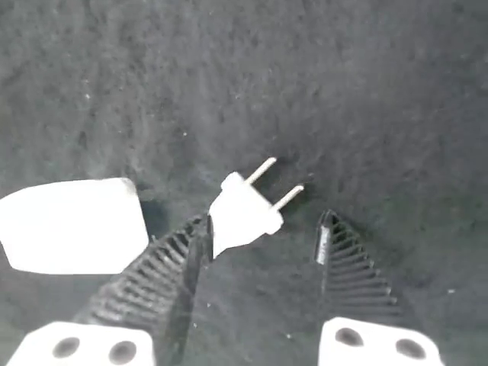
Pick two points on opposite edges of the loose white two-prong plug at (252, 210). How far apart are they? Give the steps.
Real span: about 2.4 cm
Opposite edges: (237, 172), (263, 234)
Span in the image = sqrt((263 - 237)^2 + (234 - 172)^2) = 67 px
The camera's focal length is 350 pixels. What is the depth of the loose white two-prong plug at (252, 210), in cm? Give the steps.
Distance from the camera = focal length * real span / span in the image = 350 * 2.4 / 67 = 12.5 cm
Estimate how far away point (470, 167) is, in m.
0.111
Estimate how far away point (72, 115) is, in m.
0.127
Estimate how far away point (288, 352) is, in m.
0.139
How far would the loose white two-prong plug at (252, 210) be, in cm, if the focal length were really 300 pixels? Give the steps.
Distance from the camera = focal length * real span / span in the image = 300 * 2.4 / 67 = 10.7 cm
